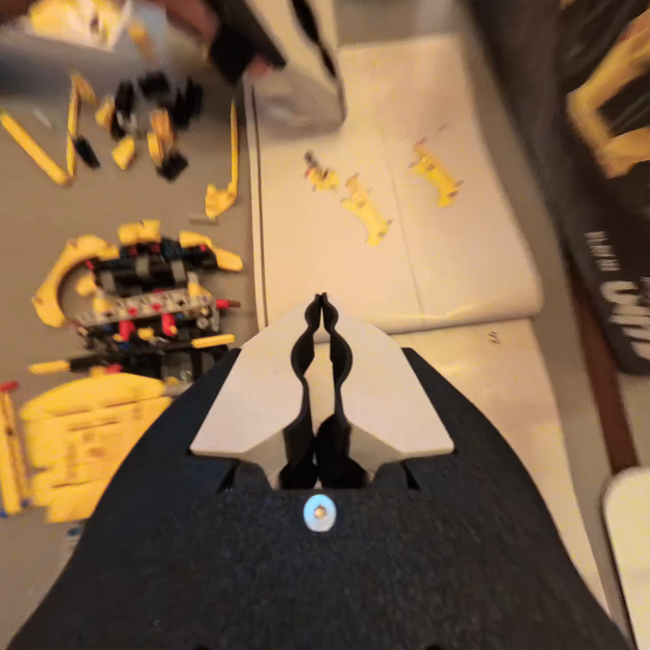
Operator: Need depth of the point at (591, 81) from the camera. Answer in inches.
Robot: The point at (591, 81) has a depth from the camera of 6.8 in.
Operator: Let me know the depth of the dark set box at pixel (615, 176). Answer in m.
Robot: In this image, the depth of the dark set box at pixel (615, 176) is roughly 0.170 m.
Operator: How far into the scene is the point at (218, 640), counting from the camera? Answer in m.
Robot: From the lens, the point at (218, 640) is about 0.037 m away.
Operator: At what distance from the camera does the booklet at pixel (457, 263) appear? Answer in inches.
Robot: The booklet at pixel (457, 263) is at a depth of 7.7 in.
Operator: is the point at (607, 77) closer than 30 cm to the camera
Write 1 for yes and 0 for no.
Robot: 1
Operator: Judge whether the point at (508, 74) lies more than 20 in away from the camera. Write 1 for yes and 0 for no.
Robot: 0
